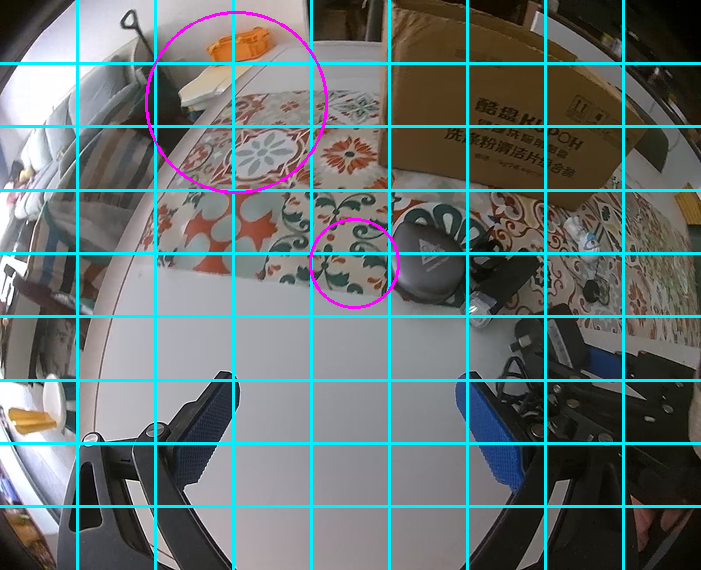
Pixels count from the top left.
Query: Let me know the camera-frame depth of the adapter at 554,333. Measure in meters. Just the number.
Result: 0.14
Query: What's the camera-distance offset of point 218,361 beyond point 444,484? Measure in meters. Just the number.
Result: 0.03
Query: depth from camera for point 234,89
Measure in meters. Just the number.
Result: 0.31
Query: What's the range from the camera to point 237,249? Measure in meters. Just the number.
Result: 0.20
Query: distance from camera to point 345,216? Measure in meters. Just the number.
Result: 0.21
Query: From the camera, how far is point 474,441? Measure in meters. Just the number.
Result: 0.15
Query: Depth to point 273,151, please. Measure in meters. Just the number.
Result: 0.24
